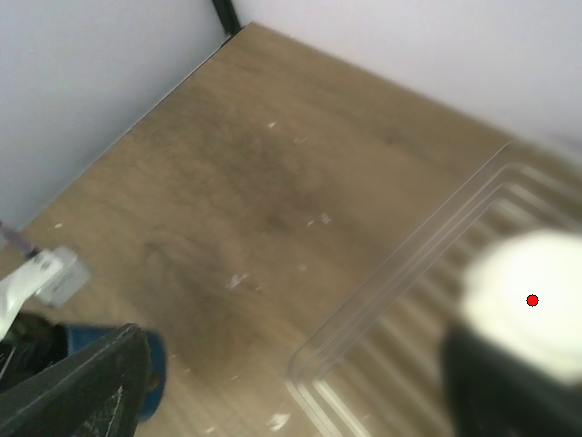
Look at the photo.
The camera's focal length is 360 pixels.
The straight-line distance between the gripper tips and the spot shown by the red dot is 0.30 metres.
